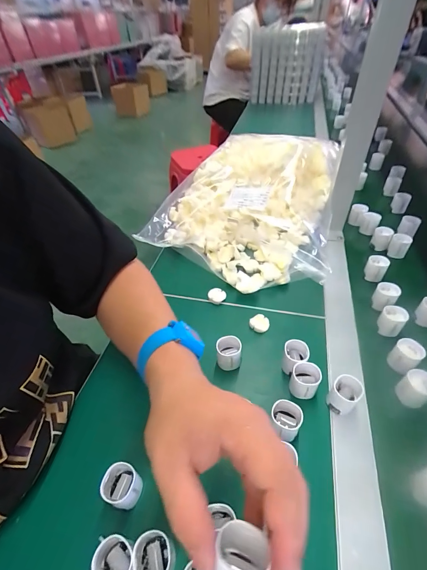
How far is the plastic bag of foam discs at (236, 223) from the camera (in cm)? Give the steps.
Edge pixels: (133, 235), (327, 234)
True size ≈ 36.4 cm
Size in pixels = √((327 - 133)² + (235 - 234)²) = 194 px
Focal length ≈ 290 px
Depth = focal length · true size / size in pixels = 290 · 36.4 / 194 = 54.4 cm
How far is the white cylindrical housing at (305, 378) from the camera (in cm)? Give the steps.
Edge pixels: (305, 362), (305, 400)
True size ≈ 4.4 cm
Size in pixels = 400 - 362 = 38 px
Depth = focal length · true size / size in pixels = 290 · 4.4 / 38 = 33.6 cm
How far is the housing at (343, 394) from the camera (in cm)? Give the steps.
Edge pixels: (356, 377), (332, 411)
True size ≈ 4.5 cm
Size in pixels = √((356 - 332)² + (411 - 377)²) = 42 px
Depth = focal length · true size / size in pixels = 290 · 4.5 / 42 = 31.1 cm
